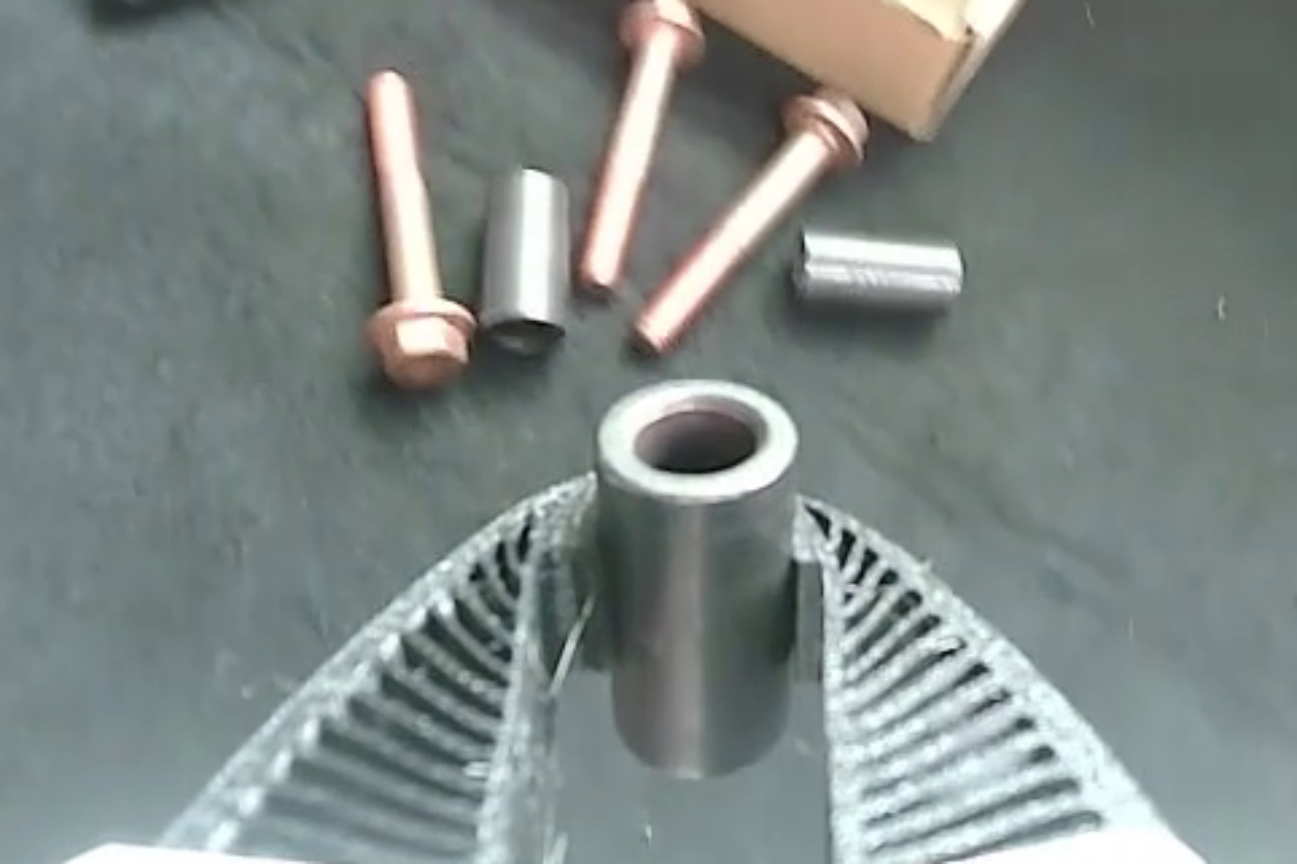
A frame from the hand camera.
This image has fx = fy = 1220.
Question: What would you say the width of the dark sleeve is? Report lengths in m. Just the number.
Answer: 0.020

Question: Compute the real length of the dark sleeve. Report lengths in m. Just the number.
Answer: 0.042

